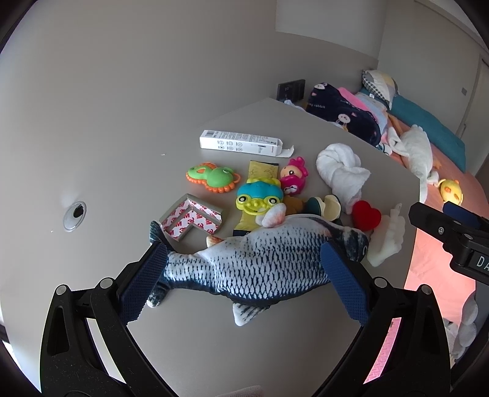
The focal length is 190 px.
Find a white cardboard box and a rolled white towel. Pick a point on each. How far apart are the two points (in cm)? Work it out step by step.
White cardboard box: pixel (238, 143), depth ≈ 32.1 cm
Rolled white towel: pixel (339, 171), depth ≈ 24.9 cm
Difference in the image plane ≈ 15.8 cm
Depth difference = 32.1 - 24.9 = 7.2 cm
Total distance = sqrt(difference in the image plane^2 + depth difference^2) = sqrt(15.8^2 + 7.2^2) = 17.4 cm
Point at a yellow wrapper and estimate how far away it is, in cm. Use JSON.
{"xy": [263, 169], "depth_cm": 28.7}
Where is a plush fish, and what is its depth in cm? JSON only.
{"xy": [260, 260], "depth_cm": 16.3}
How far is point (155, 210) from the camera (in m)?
0.250
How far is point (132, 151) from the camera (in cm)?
31.5
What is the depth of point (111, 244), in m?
0.208
